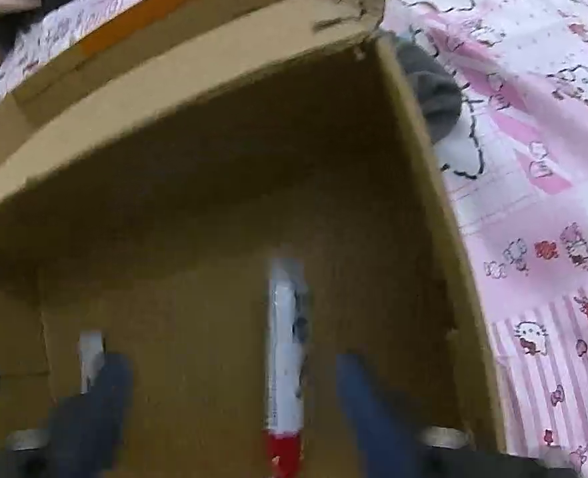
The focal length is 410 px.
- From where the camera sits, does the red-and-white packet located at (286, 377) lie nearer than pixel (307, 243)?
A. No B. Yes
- B
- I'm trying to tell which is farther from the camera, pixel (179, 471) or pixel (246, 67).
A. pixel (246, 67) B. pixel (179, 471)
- B
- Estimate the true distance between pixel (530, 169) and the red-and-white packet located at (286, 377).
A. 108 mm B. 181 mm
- B
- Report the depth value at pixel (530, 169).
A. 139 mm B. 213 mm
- B
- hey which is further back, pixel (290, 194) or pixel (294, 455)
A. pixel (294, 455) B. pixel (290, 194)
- B
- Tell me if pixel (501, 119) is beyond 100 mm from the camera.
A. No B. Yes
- B
